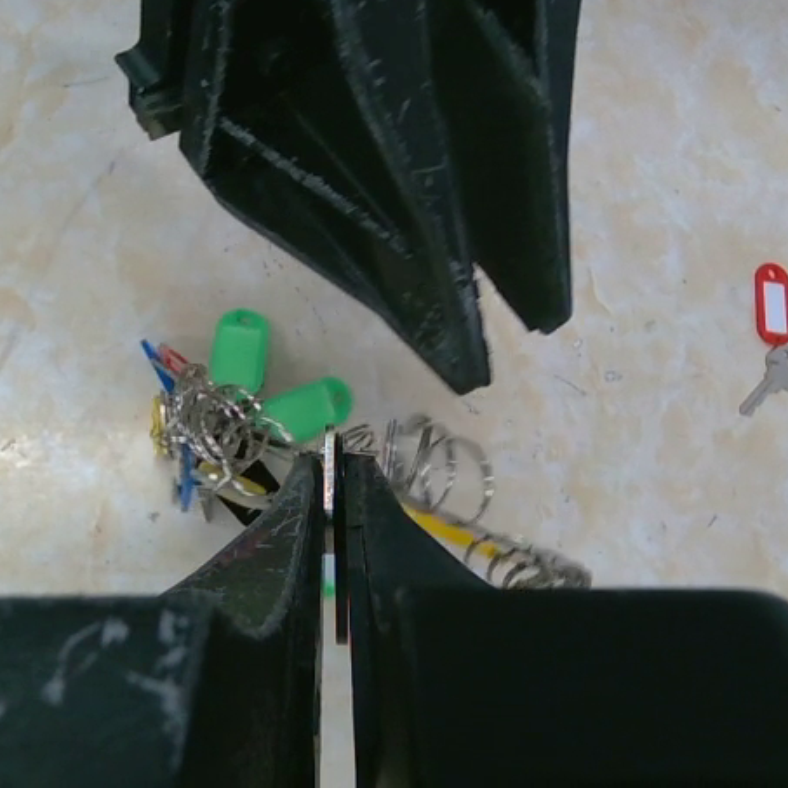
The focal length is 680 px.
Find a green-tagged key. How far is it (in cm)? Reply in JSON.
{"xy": [320, 404], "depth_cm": 28.9}
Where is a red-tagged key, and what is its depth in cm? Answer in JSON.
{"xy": [773, 282], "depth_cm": 38.4}
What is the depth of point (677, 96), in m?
0.39
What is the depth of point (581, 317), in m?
0.35
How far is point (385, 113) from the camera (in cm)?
11.4
